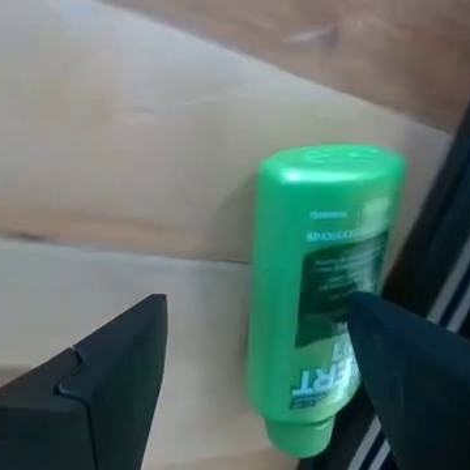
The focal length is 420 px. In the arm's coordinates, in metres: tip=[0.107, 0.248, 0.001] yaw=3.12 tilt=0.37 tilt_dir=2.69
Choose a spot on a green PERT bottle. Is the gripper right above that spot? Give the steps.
Green PERT bottle: pixel (328, 184)
Where the gripper would land: (265, 307)
Error right in the picture ≈ 0.013 m
Error up in the picture ≈ 0.033 m
Picture right, in the arm's axes = (cos(yaw), sin(yaw)) = (cos(3.12), sin(3.12)) = (-1.000, 0.022)
Picture up, in the arm's axes = (-sin(yaw), cos(yaw)) = (-0.022, -1.000)
Move = error right × picture right + error up × picture up = 0.013 × (-1.000, 0.022) + 0.033 × (-0.022, -1.000) = (-0.014, -0.033) m
New position = tip + move = (0.107, 0.248) + (-0.014, -0.033) = (0.093, 0.215) m
Distance to move = √((-0.014)² + (-0.033)²) = 0.036 m
Lined up (within 0.02 m)? 0.036 ≥ 0.02, so no
